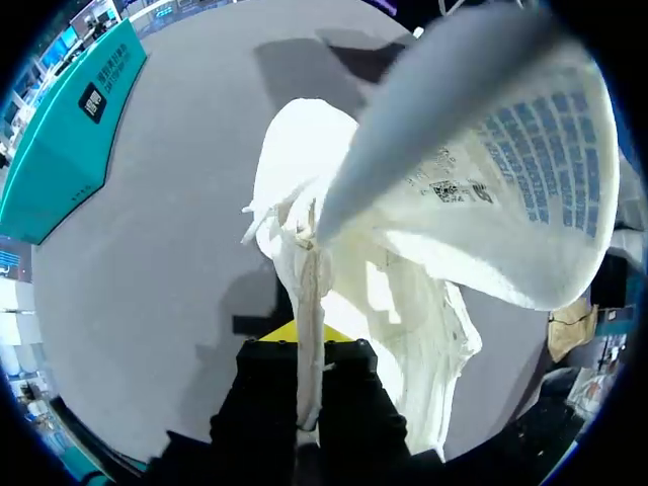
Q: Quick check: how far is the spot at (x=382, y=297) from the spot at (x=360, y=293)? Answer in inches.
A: 0.7 inches
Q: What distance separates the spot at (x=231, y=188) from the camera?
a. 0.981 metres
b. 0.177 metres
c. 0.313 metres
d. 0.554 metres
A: b.
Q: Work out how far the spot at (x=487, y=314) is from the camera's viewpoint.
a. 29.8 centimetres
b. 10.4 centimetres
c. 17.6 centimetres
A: c.
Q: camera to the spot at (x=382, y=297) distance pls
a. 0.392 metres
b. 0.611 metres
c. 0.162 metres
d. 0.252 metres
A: c.
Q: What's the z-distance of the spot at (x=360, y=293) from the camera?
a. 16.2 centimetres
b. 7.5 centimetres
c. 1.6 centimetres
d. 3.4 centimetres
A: a.
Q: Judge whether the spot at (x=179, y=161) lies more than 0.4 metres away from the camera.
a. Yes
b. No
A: b.
